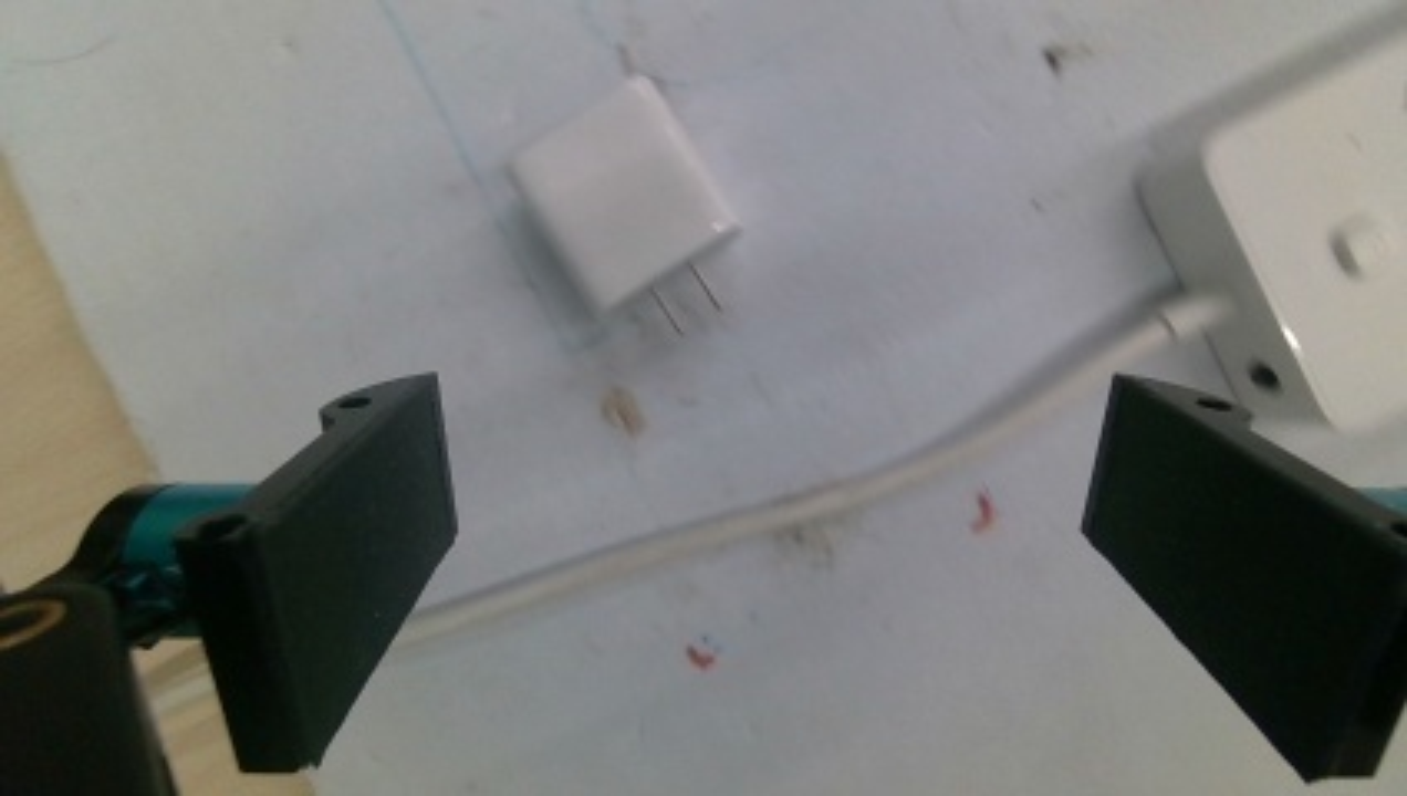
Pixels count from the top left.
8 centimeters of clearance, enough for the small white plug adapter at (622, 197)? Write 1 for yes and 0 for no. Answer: 1
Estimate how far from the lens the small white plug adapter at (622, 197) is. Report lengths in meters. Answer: 0.191
